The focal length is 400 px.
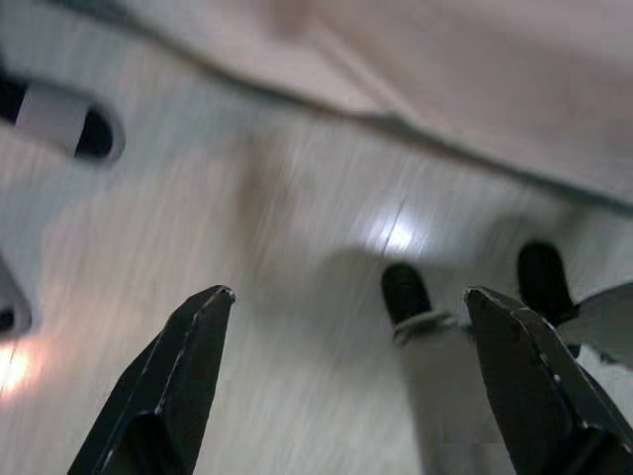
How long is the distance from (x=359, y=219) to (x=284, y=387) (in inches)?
11.58

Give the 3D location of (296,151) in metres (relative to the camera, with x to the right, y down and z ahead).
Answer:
(-0.037, -0.130, 0.622)

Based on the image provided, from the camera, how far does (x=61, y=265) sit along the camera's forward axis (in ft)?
2.246

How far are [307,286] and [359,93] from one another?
1.111ft

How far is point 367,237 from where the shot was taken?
2.034 feet

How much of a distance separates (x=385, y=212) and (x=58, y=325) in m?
0.586

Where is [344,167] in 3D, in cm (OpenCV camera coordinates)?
(3.7, -10.5, 61.9)

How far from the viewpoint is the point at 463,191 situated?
23.94 inches

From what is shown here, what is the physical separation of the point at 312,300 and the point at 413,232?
189 millimetres

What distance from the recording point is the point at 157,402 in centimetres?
6.7

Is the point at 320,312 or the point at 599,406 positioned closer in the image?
the point at 599,406

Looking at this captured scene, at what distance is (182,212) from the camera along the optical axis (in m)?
0.647

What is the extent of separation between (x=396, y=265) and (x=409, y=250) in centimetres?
3.1

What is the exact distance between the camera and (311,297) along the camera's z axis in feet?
2.071

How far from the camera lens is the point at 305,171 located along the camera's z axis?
0.622 metres

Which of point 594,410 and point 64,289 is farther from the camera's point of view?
point 64,289

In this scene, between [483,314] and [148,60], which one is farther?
[148,60]

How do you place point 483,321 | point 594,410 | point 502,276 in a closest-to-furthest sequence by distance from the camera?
point 594,410 → point 483,321 → point 502,276

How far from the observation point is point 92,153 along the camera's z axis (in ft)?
2.020

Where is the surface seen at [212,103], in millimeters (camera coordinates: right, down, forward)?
(-168, -207, 626)

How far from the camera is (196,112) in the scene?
628mm

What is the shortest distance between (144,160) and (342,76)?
16.49 inches

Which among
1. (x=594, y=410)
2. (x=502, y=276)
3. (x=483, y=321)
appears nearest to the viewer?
(x=594, y=410)
